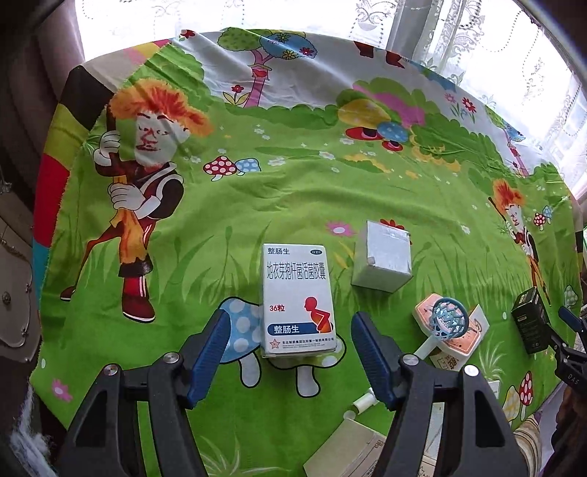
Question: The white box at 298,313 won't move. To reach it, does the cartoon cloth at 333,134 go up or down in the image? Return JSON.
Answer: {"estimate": "down"}

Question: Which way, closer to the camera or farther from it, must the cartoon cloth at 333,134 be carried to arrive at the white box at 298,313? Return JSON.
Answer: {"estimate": "closer"}

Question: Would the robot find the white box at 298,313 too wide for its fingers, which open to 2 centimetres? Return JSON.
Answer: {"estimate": true}

